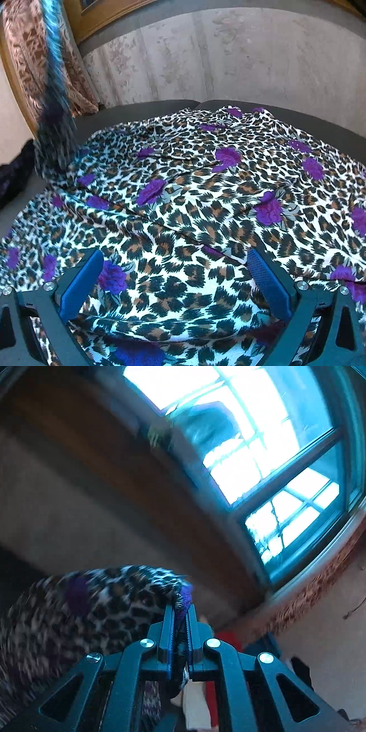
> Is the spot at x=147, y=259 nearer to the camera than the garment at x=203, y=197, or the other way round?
spot at x=147, y=259
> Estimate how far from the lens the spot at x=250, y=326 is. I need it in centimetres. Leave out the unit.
7.1
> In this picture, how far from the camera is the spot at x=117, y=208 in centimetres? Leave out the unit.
15.8
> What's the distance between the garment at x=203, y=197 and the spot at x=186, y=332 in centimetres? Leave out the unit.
10.7
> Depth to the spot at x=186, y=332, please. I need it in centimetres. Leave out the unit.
7.1
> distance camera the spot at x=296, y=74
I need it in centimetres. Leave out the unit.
28.1
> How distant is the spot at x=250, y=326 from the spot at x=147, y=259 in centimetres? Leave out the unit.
8.8
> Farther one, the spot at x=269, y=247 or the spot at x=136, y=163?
spot at x=136, y=163
